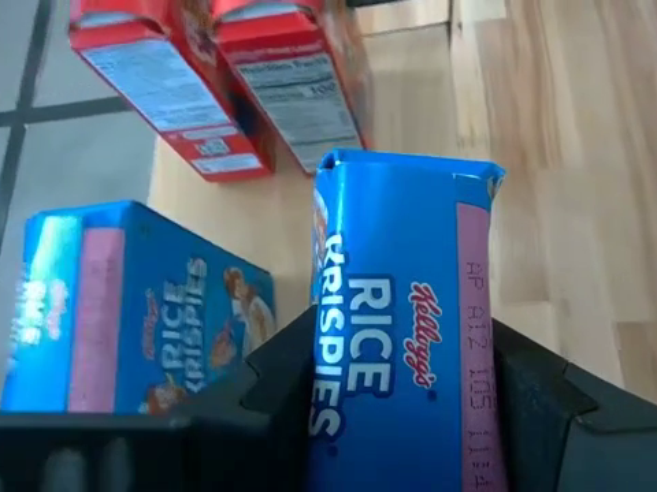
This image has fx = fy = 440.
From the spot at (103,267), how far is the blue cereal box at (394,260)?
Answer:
Around 0.096 m, point to point.
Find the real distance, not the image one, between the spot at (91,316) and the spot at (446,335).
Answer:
About 0.103 m.
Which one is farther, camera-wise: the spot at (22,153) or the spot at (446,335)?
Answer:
Farther: the spot at (22,153)
